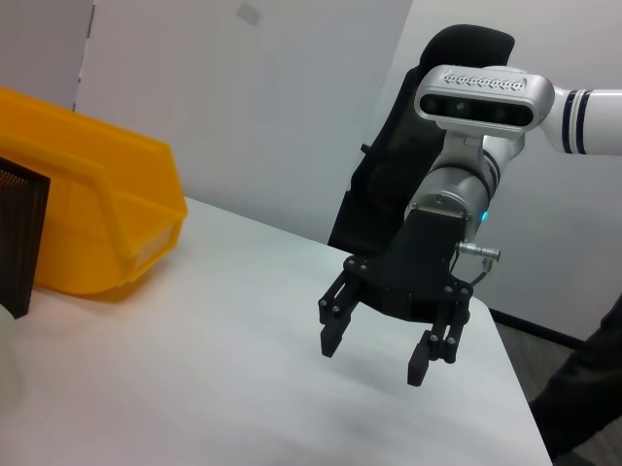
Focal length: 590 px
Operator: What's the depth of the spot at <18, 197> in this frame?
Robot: 38.8 centimeters
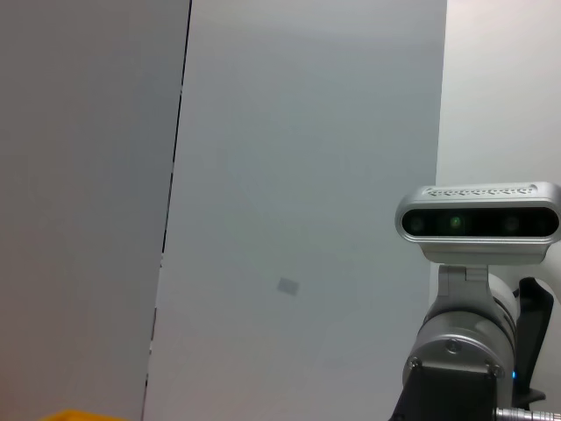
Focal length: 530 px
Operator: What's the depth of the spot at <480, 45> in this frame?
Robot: 232.5 centimeters
